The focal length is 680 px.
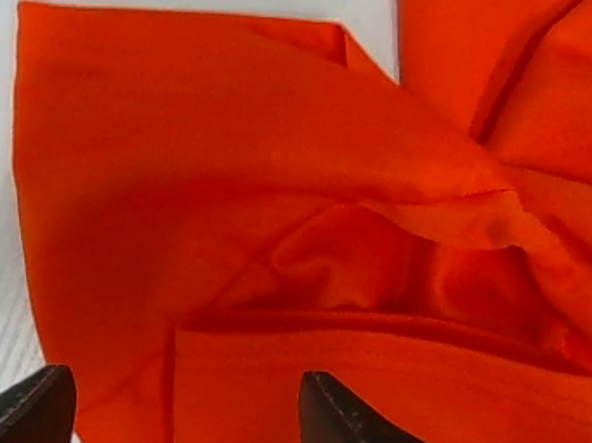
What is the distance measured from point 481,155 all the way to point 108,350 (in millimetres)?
138

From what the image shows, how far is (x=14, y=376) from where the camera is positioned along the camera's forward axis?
0.226 metres

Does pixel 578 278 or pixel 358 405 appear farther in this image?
pixel 578 278

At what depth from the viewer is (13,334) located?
0.225 m

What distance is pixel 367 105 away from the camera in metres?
0.228

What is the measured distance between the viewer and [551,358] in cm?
23.5

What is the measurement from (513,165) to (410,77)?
0.150 ft

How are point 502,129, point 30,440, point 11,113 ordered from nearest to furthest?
point 30,440, point 11,113, point 502,129

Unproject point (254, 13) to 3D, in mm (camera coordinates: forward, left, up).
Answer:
(236, 15, 69)

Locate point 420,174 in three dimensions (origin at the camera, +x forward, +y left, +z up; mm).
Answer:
(222, -38, 14)

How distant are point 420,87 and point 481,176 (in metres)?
0.044

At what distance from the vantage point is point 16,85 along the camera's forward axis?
21.8 centimetres

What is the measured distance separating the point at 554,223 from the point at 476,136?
4.2 centimetres

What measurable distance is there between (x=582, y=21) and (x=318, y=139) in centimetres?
9.6

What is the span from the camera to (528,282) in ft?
0.788

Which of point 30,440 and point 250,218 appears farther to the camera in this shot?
point 250,218

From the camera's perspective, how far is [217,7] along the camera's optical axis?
0.766 ft

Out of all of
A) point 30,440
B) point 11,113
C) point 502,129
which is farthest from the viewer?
point 502,129

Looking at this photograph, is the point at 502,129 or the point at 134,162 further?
the point at 502,129

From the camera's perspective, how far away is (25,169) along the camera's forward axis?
0.218 metres

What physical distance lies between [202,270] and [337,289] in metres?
0.048

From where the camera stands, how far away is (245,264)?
0.770 ft

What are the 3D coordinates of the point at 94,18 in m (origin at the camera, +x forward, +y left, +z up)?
(0.221, 0.065, 0.065)
